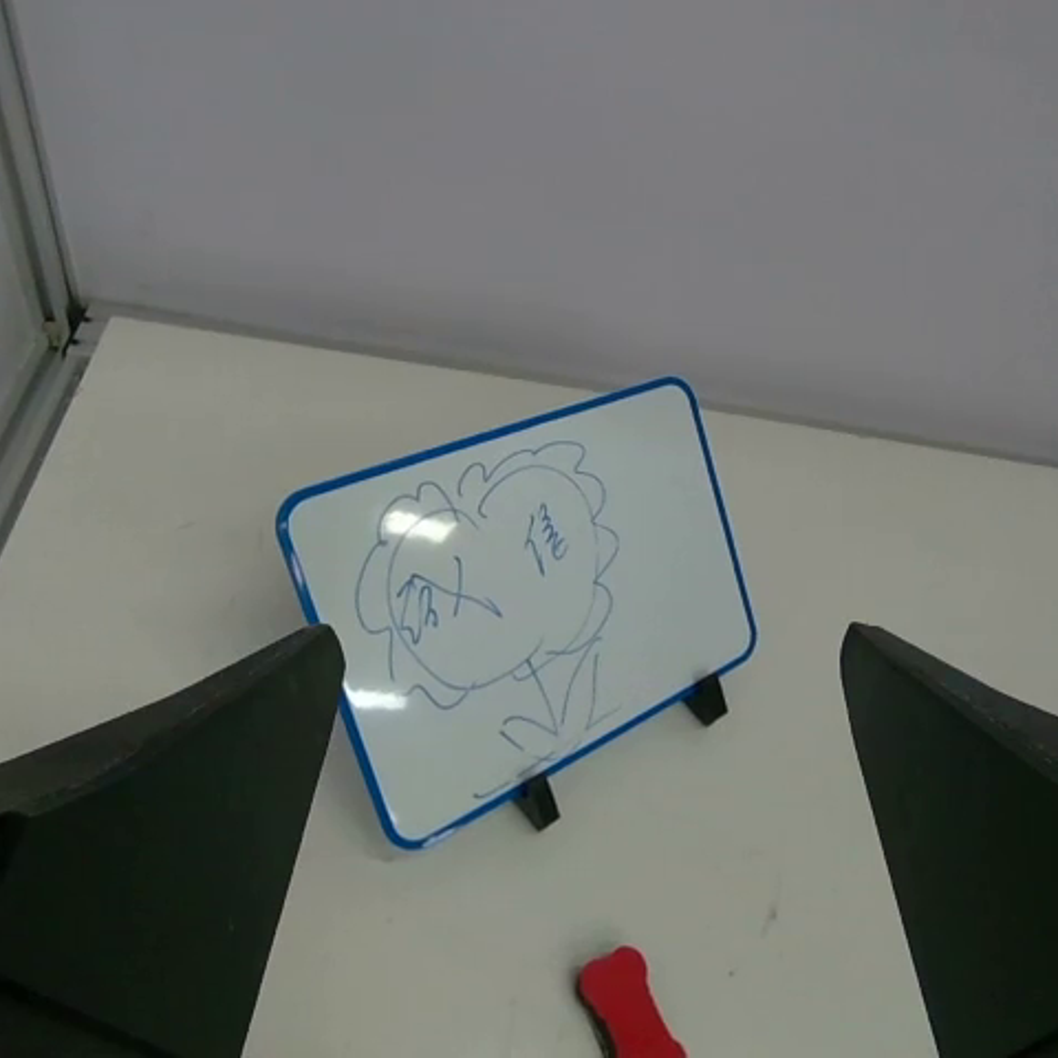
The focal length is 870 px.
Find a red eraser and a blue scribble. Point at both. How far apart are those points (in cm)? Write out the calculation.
Red eraser: at (629, 1003), depth ≈ 47.1 cm
Blue scribble: at (479, 618), depth ≈ 50.9 cm
Offset across the image ≈ 22.6 cm
Depth offset = 50.9 - 47.1 = 3.8 cm
Distance = √(offset across the image² + depth offset²) = √(22.6² + 3.8²) = 22.9 cm
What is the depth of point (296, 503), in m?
0.449
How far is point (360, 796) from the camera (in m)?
0.519
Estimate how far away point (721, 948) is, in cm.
51.3
